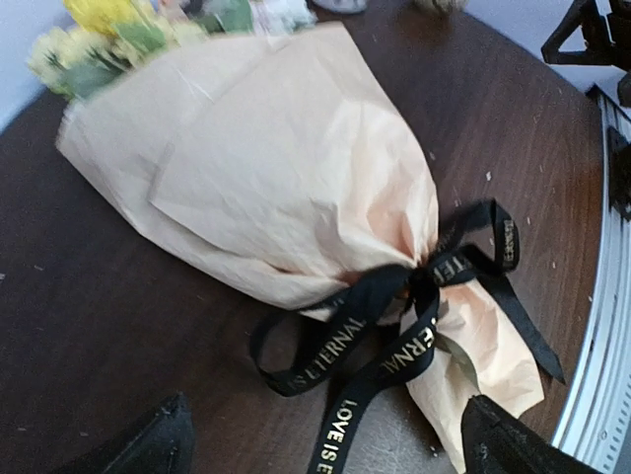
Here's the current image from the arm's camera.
Q: At what distance from the camera does the spot at pixel [121, 333] appear?
A: 34 cm
B: 22 cm
A: B
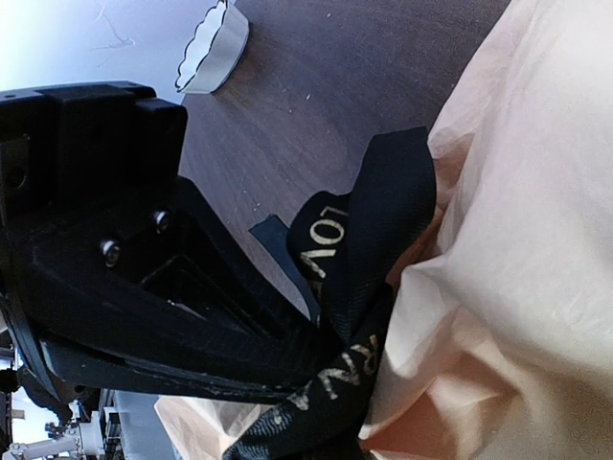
Q: At what distance from the camera does the spot at pixel [95, 17] appear?
A: 40 cm
B: 80 cm
A: A
